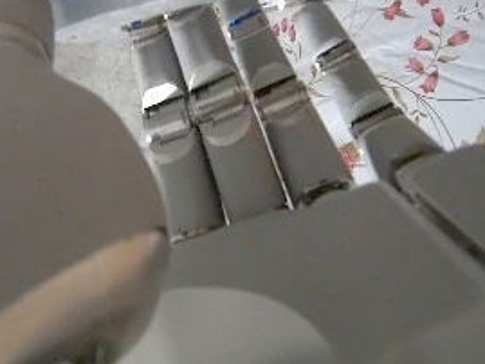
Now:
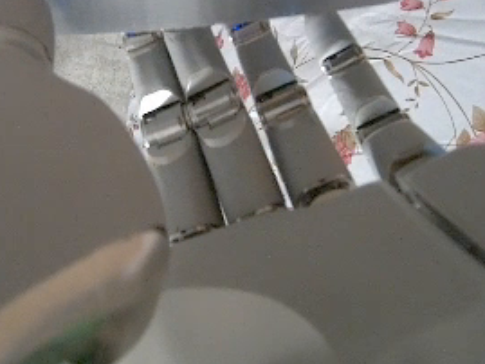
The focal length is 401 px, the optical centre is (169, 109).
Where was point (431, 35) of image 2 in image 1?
[436, 74]
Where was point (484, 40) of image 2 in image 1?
[479, 86]
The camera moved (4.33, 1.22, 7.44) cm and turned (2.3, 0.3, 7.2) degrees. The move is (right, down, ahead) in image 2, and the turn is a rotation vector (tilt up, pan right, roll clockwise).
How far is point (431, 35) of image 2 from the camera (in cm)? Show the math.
In image 1: (436, 74)
Lens distortion: small, but non-square pixels can throw off triangulation
Estimated depth ~ 42.4 cm
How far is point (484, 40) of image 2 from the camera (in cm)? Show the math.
In image 1: (479, 86)
Lens distortion: small, but non-square pixels can throw off triangulation
Estimated depth ~ 38.8 cm
